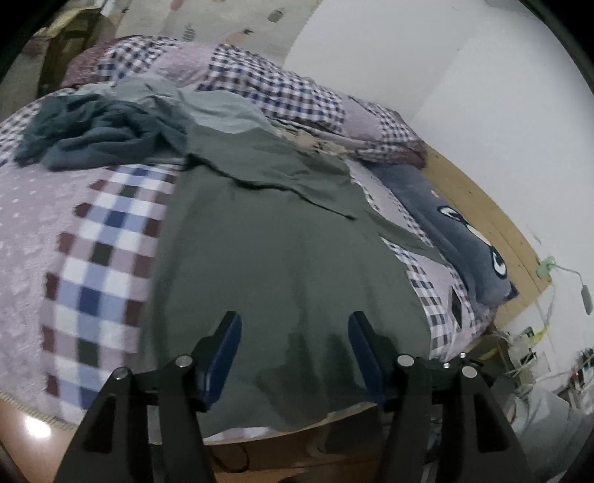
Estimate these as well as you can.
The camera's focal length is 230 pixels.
* **the surface at (291, 442) to the olive-green garment near (275, 253) dist:** 66.4 cm
* **the surface at (457, 326) to the surface at (370, 316) dist:** 38.2 cm
* **the surface at (426, 166) to the surface at (191, 129) dist:** 142.3 cm
* **the surface at (184, 178) to the surface at (485, 214) dist:** 132.0 cm
* **the surface at (485, 214) or the surface at (370, 316) in front:** the surface at (370, 316)
